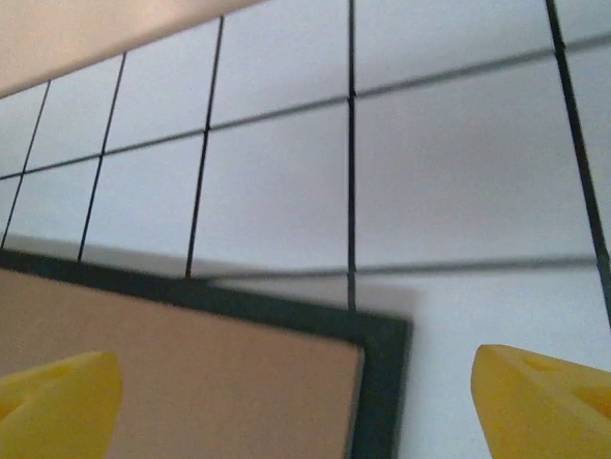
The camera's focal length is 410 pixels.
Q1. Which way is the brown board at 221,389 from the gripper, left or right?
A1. Confirmed: left.

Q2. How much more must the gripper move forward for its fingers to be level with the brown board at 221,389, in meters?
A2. The brown board at 221,389 is 0.079 m ahead.

